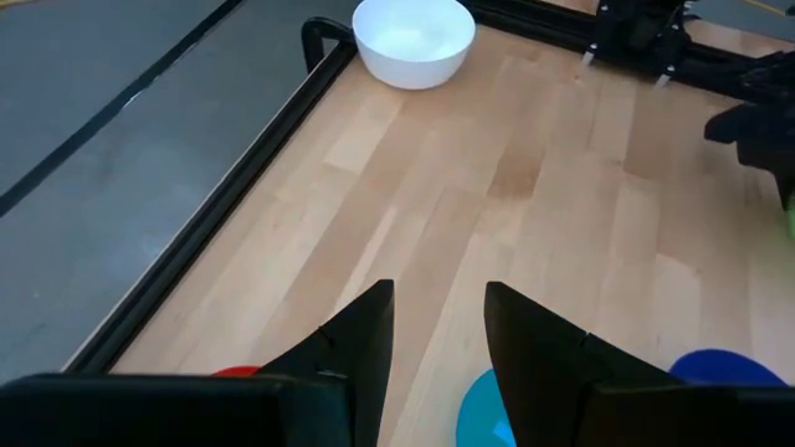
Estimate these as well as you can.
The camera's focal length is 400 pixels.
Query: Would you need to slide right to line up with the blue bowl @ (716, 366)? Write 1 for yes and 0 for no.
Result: 1
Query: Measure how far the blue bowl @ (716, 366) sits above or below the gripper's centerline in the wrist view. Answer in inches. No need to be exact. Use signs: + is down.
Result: 7
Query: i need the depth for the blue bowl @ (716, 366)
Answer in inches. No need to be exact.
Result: 13
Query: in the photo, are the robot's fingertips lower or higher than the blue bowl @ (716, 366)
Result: higher
